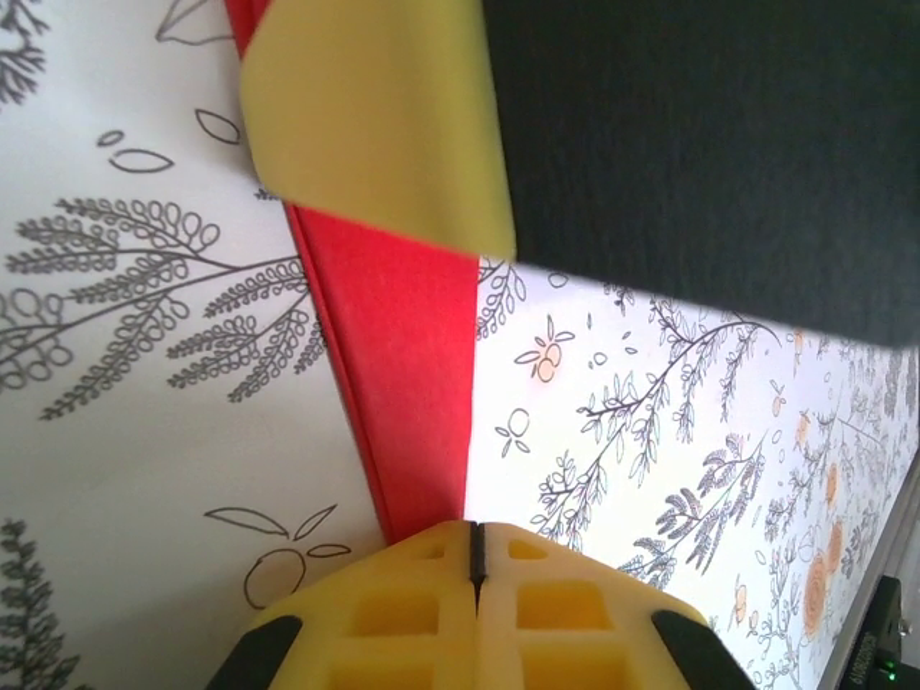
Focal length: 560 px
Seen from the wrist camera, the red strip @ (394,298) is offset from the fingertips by 0.5 in left.
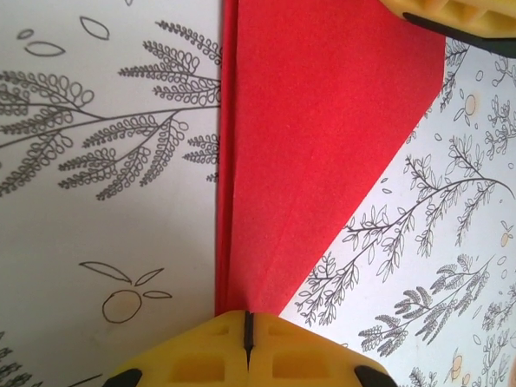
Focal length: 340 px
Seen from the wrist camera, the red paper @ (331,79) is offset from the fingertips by 1.0 in right.
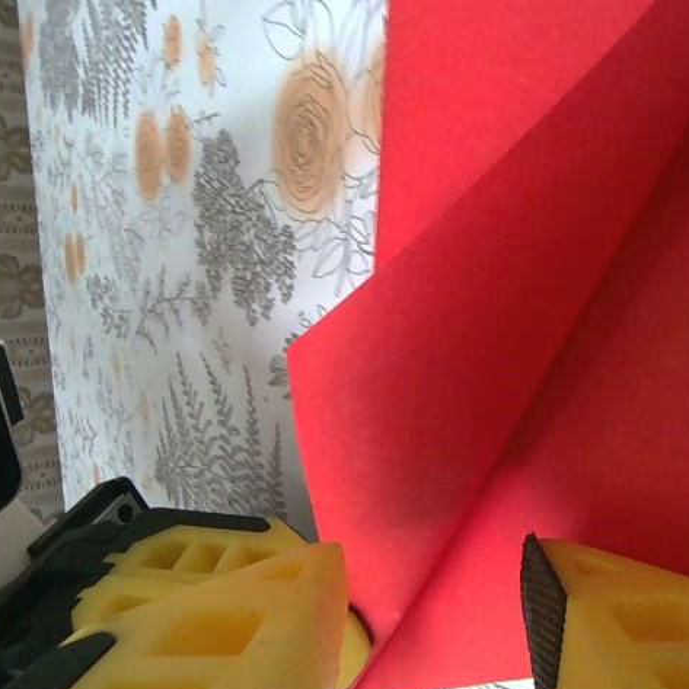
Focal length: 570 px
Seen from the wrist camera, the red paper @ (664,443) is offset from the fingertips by 1.4 in right.
